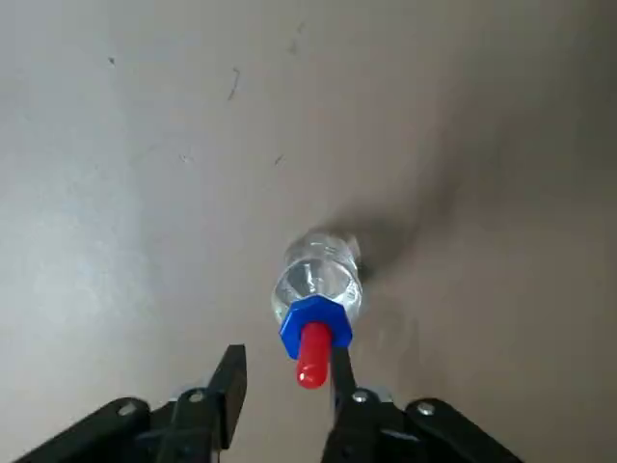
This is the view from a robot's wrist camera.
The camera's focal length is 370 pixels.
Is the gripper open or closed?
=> Open
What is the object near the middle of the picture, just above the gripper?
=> A clear container with a blue and red top
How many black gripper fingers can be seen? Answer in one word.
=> Two
The point near (312, 353) further away than point (438, 279)?
=> no
